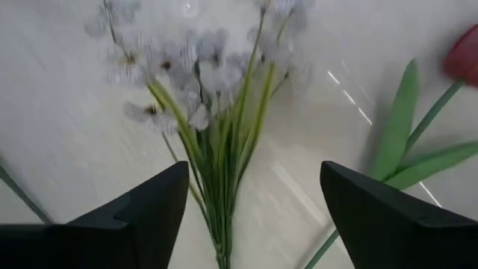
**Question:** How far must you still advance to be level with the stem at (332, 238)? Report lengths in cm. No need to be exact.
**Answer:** The stem at (332, 238) is 6 centimeters ahead.

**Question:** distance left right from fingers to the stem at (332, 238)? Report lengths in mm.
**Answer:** About 66 millimeters to the right.

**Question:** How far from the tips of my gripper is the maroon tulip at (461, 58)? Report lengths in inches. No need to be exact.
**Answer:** roughly 6 inches

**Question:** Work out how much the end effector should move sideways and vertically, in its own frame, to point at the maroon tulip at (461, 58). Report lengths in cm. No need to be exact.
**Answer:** The gripper should go 12 centimeters to the right and 5 centimeters up.

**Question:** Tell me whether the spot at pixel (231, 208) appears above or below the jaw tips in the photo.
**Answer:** The spot at pixel (231, 208) appears below the jaw tips in the photo.

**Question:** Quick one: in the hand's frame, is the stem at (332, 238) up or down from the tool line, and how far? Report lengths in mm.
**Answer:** The up/down offset of the stem at (332, 238) from the tool axis, in the gripper frame, is 94 millimeters down.

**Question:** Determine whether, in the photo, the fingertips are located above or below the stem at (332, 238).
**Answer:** In the photo, the fingertips are above the stem at (332, 238).

